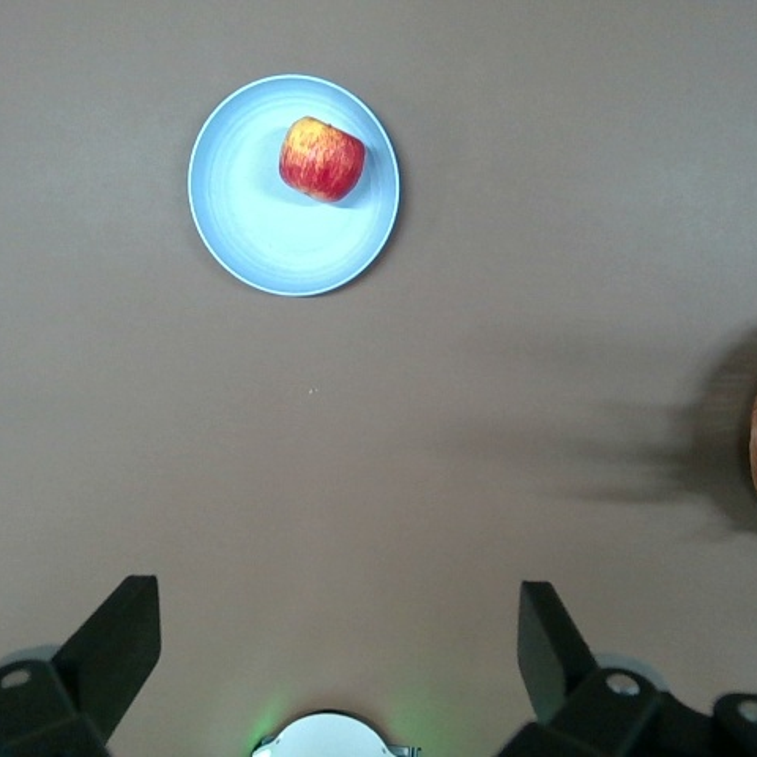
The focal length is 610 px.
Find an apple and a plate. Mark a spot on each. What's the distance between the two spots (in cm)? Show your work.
Apple: at (322, 156), depth ~ 52.0 cm
Plate: at (295, 245), depth ~ 59.9 cm
Gap across the image ~ 6.7 cm
Depth gap = 59.9 - 52.0 = 7.9 cm
Straight-line distance = sqrt(gap across the image**2 + depth gap**2) = sqrt(6.7**2 + 7.9**2) = 10.4 cm
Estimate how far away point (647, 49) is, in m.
0.56
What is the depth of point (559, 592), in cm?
67.5
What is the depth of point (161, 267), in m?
0.61
